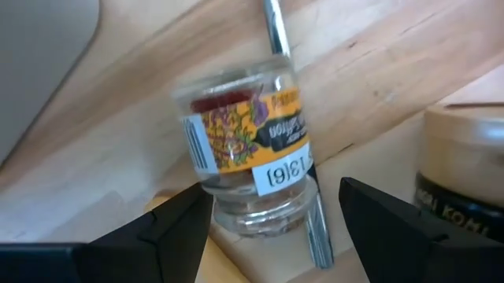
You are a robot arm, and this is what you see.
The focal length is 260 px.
the spice jar at (244, 125) left/right of gripper: Left.
the spice jar at (244, 125) up/down offset (gripper frame): 4cm up.
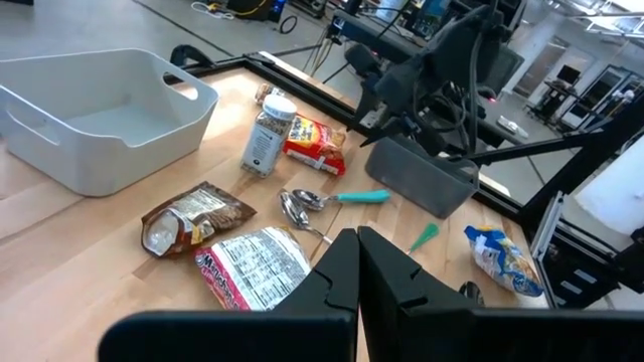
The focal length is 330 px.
the brown packet at (204, 211) left/right of gripper: Left.
